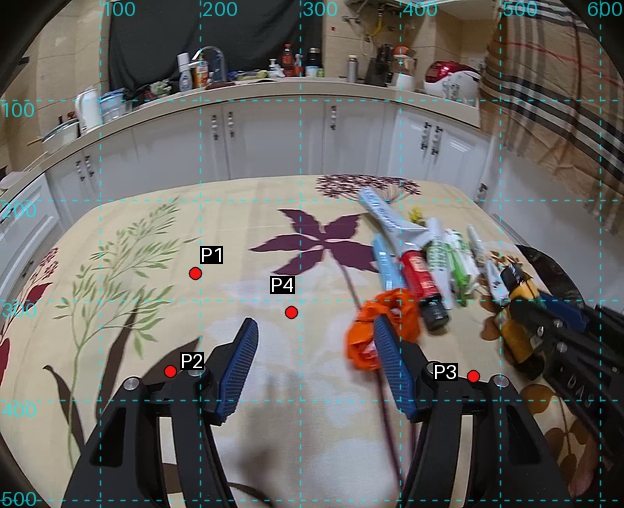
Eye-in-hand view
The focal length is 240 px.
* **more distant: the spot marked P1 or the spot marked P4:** the spot marked P1
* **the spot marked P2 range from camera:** 5.1 inches
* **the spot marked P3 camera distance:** 5.1 inches
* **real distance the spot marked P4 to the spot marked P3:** 5.8 inches
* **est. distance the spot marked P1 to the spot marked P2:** 3.8 inches
